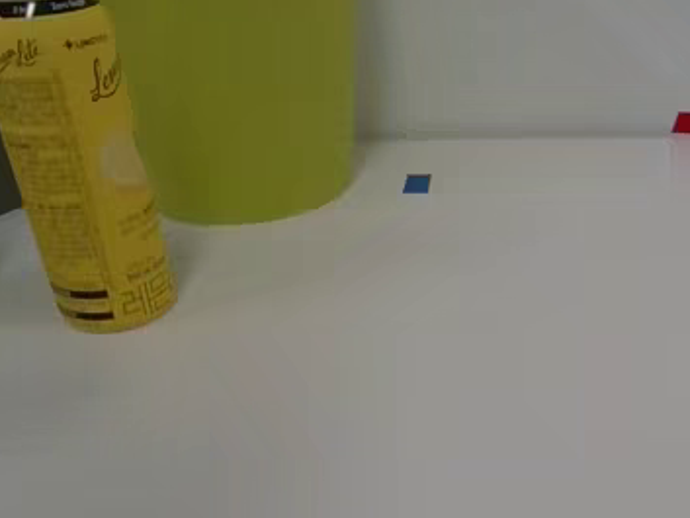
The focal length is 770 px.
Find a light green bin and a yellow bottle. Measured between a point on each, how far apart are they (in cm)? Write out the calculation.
Light green bin: at (204, 24), depth ≈ 45.7 cm
Yellow bottle: at (75, 129), depth ≈ 36.0 cm
Difference across the image ≈ 9.5 cm
Depth difference = 45.7 − 36.0 = 9.7 cm
Total distance = √(difference across the image² + depth difference²) = √(9.5² + 9.7²) = 13.6 cm
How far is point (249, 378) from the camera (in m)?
0.38
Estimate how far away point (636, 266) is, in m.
0.47
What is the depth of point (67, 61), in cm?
34.5
